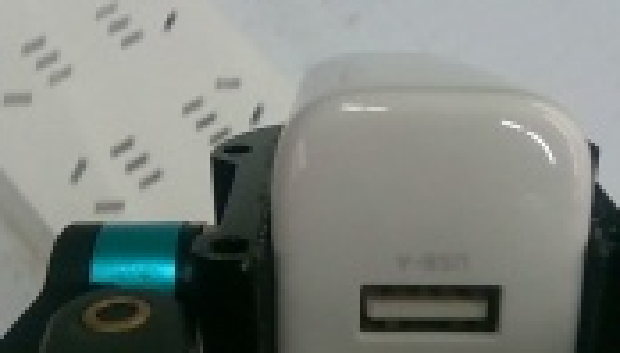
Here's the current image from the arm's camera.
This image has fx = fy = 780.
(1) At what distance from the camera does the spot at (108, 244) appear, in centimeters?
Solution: Roughly 9.7 centimeters from the viewpoint.
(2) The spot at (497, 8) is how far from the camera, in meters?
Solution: Its depth is about 0.328 meters.
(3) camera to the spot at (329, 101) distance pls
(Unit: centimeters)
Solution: Approximately 8.5 centimeters.
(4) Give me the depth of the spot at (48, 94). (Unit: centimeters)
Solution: Its depth is about 22.1 centimeters.
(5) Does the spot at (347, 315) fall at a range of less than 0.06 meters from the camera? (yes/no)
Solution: No.
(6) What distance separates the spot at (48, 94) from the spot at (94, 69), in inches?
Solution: Somewhere around 0.6 inches.
